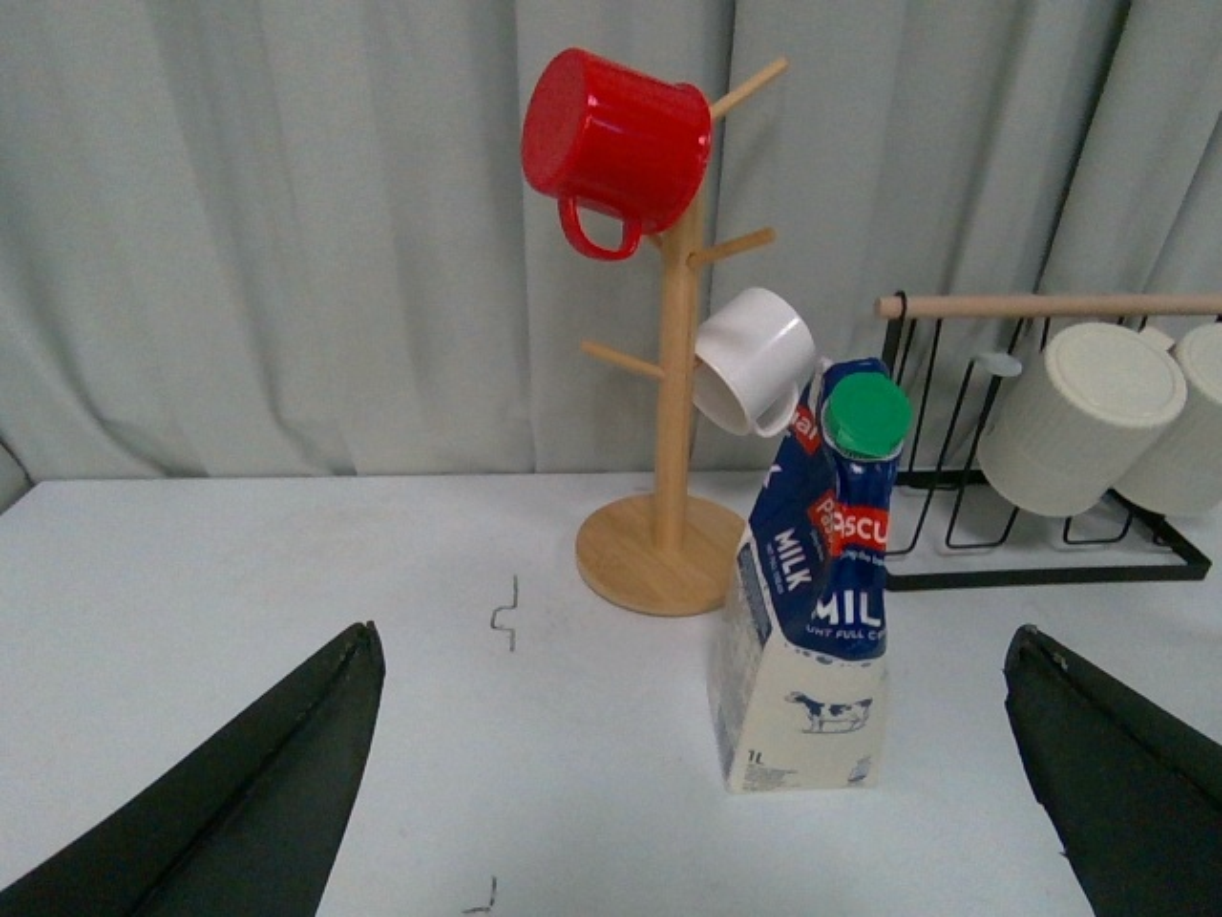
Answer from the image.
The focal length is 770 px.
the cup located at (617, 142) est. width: 8.7 centimetres
